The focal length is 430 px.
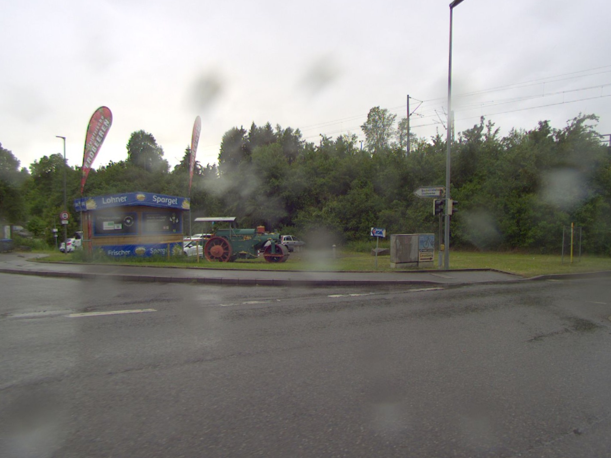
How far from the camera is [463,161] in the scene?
37964mm

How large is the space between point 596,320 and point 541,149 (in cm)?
2901

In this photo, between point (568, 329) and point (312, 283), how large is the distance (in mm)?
6790

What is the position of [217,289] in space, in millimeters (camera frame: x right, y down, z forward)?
(-2235, 1482, 10596)

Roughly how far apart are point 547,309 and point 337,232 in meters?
28.7

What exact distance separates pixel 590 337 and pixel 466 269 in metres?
8.53

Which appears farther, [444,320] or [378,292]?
[378,292]

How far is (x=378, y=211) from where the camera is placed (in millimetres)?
37045

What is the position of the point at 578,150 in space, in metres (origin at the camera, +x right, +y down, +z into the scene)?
(19.69, -5.45, 32.60)

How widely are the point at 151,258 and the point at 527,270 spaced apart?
14.8 m

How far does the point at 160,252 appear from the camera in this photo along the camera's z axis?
18752 mm

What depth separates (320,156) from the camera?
50.2 m

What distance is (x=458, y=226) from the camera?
33180mm

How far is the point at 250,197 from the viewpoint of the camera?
4312 cm

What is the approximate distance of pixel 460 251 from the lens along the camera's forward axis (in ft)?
99.2

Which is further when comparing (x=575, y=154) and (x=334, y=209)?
(x=334, y=209)

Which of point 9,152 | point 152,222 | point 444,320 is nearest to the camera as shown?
point 444,320

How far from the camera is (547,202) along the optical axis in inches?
1220

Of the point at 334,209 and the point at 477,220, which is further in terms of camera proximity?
the point at 334,209

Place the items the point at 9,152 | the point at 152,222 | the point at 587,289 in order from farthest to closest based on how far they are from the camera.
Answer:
the point at 9,152, the point at 152,222, the point at 587,289

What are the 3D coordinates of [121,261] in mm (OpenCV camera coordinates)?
(-6470, 1099, 14404)

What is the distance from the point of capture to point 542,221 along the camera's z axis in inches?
1191

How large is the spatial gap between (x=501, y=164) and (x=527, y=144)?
379 centimetres
